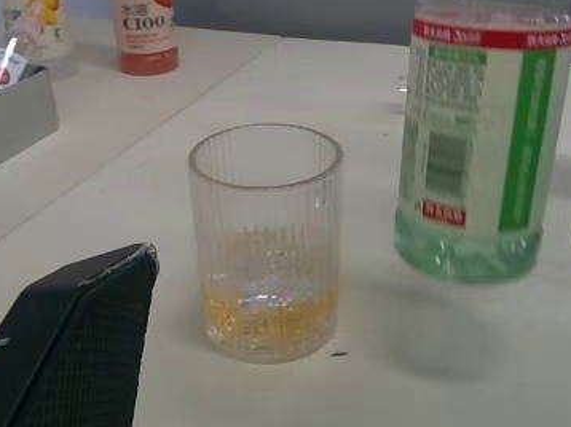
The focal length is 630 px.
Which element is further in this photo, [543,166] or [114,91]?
[114,91]

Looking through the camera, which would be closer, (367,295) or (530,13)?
(530,13)

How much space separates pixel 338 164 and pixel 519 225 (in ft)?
0.258

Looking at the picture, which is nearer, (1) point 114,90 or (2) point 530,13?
(2) point 530,13

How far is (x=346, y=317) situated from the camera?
325 mm

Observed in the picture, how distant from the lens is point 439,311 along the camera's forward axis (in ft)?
1.062

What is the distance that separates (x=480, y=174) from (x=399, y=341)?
10.6 cm

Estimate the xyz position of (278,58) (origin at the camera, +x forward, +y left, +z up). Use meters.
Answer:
(0.698, 0.008, 0.173)

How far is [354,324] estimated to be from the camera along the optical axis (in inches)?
12.58

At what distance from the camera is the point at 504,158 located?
0.232 meters

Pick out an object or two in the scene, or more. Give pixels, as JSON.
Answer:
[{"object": "ribbed glass", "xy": [267, 236]}]

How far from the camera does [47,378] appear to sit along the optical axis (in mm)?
65

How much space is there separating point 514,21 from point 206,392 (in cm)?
19.9

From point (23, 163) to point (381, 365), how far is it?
326mm

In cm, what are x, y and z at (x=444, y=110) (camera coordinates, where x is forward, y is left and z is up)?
(23.4, -6.0, 3.9)

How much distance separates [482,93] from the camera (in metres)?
0.224

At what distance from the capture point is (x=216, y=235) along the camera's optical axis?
0.270 metres

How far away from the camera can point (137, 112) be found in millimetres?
567
